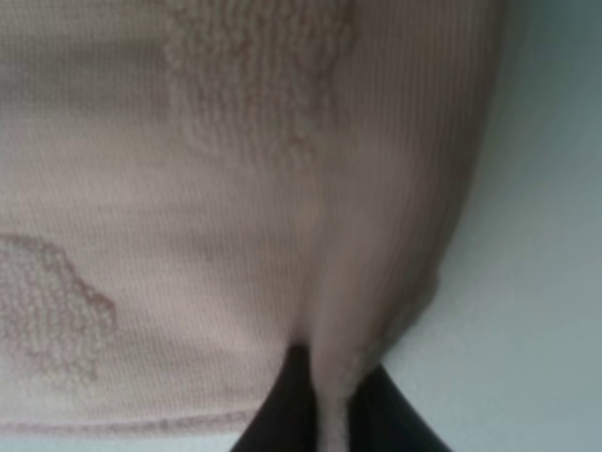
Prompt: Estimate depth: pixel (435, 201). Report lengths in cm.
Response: 9.7

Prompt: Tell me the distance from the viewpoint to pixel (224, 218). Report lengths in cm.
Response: 10.1

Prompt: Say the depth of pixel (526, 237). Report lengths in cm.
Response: 10.8

